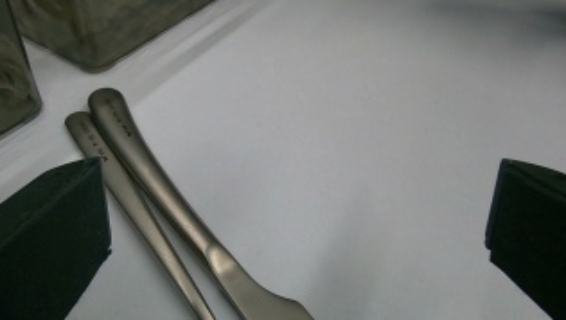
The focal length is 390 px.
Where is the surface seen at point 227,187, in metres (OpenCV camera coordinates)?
(-0.025, 0.012, 0.170)

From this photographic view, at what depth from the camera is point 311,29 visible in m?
0.27

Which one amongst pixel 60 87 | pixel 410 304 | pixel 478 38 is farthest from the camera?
pixel 478 38

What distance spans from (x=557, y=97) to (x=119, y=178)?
0.887 ft

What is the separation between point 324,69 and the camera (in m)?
0.24

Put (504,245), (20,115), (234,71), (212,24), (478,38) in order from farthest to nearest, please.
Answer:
(478,38), (212,24), (234,71), (20,115), (504,245)

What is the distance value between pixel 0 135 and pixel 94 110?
1.63 inches

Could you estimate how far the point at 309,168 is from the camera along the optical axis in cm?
18.5

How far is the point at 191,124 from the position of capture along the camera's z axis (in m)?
0.19

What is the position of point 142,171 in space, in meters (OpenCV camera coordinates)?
(-0.060, 0.005, 0.163)

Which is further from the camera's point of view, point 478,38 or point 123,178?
point 478,38

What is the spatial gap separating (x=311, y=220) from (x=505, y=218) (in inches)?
3.64

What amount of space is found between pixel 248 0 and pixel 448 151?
179 mm

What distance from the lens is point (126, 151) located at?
168 millimetres

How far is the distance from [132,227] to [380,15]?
24.5 centimetres

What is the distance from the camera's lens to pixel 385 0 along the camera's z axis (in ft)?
1.05

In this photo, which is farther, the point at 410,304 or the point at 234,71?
the point at 234,71

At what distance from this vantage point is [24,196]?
0.225 ft

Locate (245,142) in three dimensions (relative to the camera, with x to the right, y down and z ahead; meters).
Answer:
(-0.019, -0.008, 0.190)

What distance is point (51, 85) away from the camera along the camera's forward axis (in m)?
0.20

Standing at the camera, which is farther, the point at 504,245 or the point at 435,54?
the point at 435,54

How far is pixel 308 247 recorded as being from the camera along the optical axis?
157 mm

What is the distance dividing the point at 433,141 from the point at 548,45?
176mm
